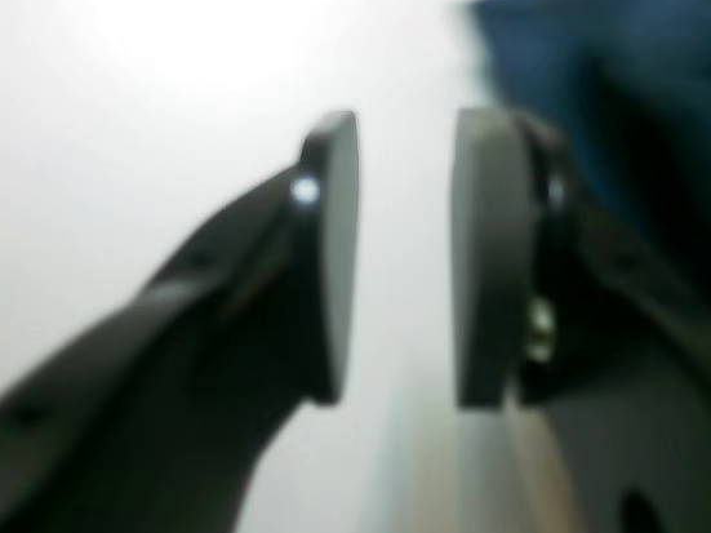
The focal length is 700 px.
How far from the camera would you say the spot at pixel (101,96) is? 184 mm
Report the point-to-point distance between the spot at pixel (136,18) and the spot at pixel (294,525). 136 mm
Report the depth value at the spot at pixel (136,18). 183 mm
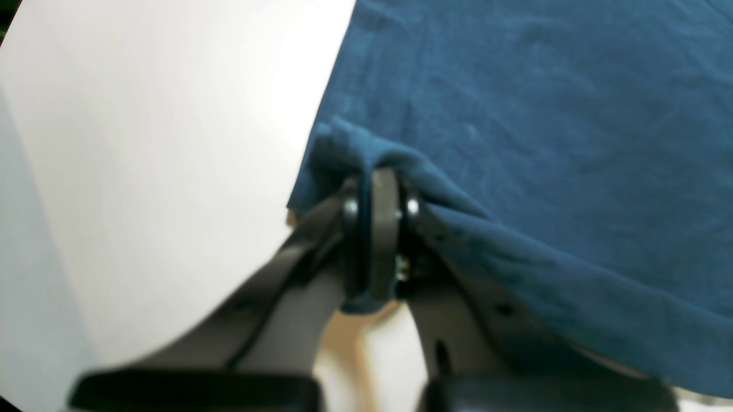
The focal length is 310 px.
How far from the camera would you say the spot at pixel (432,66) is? 180 mm
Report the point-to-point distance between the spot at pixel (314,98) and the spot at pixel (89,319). 174 mm
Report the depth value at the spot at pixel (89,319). 167 mm
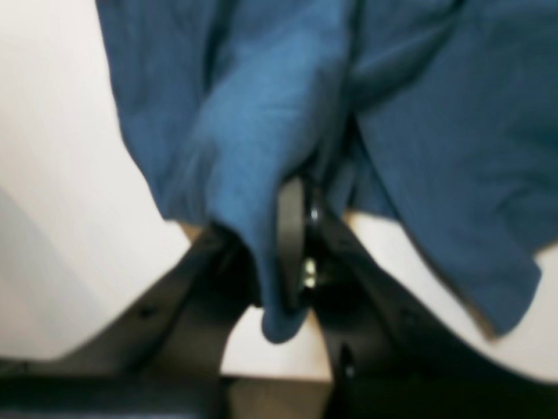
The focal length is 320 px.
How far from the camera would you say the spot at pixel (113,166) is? 265 mm
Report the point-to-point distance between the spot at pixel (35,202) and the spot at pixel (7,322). 129 mm
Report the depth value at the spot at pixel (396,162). 187 mm
